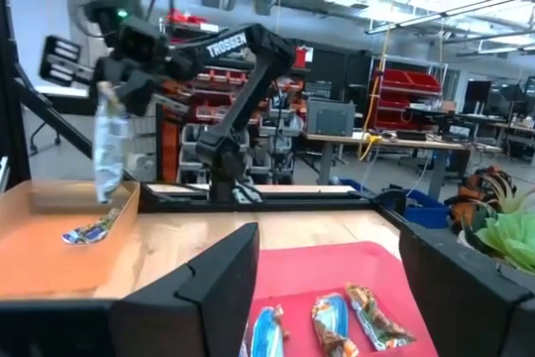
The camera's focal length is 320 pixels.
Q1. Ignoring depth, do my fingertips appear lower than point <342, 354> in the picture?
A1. No.

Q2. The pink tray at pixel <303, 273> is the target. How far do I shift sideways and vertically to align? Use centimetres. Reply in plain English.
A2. Shift 0.7 centimetres left and 21.6 centimetres down.

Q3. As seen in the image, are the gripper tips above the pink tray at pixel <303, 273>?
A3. Yes.

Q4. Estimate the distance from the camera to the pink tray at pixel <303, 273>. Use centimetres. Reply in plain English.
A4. About 43.5 centimetres.

